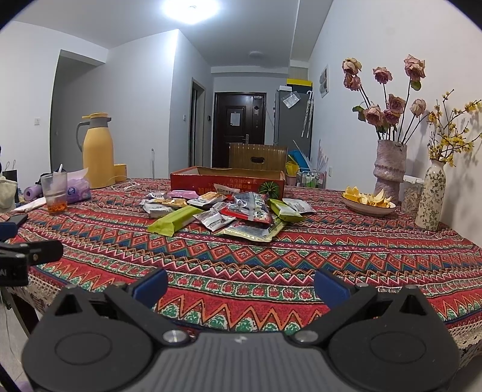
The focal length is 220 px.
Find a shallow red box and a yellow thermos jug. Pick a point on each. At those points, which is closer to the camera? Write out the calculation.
Shallow red box: pixel (198, 178), depth ≈ 60.6 cm
Yellow thermos jug: pixel (98, 151), depth ≈ 71.9 cm
Compare the depths: 60.6 < 71.9
Answer: shallow red box
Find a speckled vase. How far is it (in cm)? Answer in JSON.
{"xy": [390, 163], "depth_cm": 66.2}
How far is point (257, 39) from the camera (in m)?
2.766
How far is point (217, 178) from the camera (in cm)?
60.3
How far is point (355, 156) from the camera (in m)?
1.360
